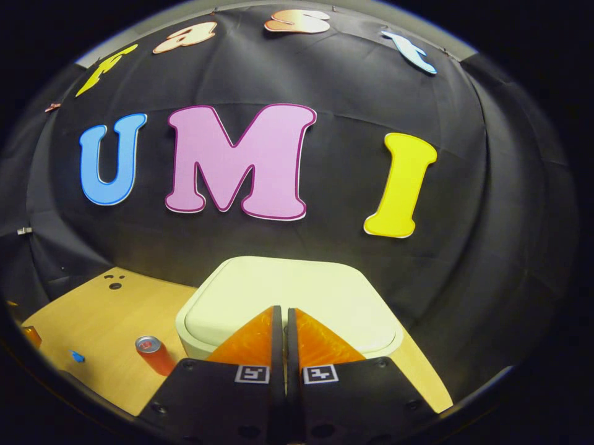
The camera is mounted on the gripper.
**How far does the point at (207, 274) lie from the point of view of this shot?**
54.7 cm, roughly.

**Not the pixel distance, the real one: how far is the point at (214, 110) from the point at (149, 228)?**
Just about 40.7 cm.

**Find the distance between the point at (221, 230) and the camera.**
Somewhere near 46.8 cm.

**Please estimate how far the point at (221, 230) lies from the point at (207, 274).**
Roughly 19.6 cm.

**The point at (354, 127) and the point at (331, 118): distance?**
About 5.3 cm apart.

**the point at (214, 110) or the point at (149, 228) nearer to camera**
The point at (214, 110) is nearer.

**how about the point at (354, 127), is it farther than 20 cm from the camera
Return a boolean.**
True

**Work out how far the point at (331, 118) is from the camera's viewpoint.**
Looks like 37.9 cm.

